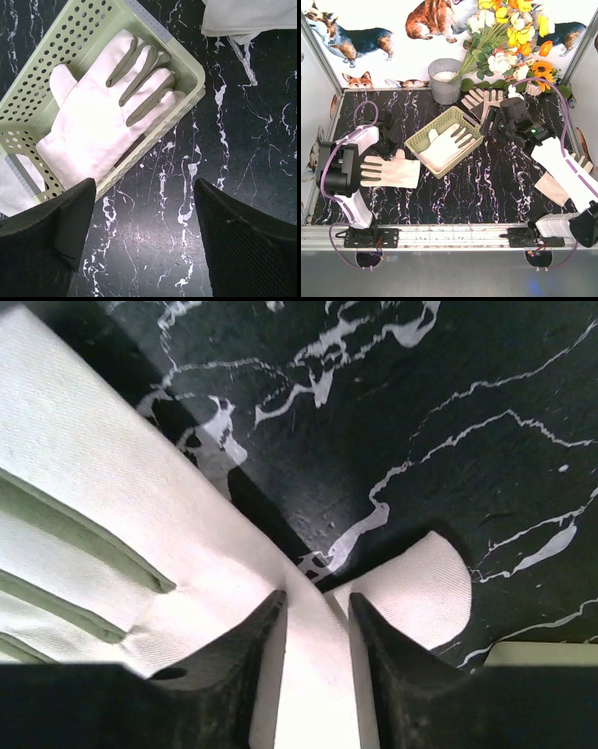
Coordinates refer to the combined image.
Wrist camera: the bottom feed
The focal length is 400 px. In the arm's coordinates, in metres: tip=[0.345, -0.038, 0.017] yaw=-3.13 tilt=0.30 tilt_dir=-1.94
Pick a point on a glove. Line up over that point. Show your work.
Glove: at (91, 507)
Where the gripper would land: (317, 600)
Offset right in the image: about -0.066 m
Offset up in the image: about 0.046 m
Image right, in the arm's axes = (cos(yaw), sin(yaw)) = (cos(-3.13), sin(-3.13)) = (-1.000, -0.012)
Image up, in the arm's axes = (-sin(yaw), cos(yaw)) = (0.012, -1.000)
Move = offset right * image right + offset up * image up = -0.066 * (-1.000, -0.012) + 0.046 * (0.012, -1.000) = (0.067, -0.045) m
New position = tip + move = (0.345, -0.038) + (0.067, -0.045) = (0.412, -0.083) m
Distance to move = sqrt(0.067^2 + (-0.045)^2) = 0.081 m
Already lined up (within 0.02 m)? 0.081 >= 0.02, so no
